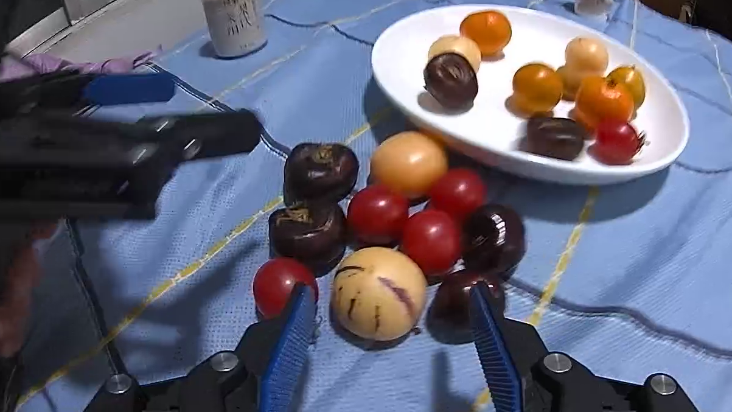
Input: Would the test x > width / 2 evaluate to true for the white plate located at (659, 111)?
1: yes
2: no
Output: 1
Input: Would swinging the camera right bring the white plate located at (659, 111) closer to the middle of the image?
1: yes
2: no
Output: 1
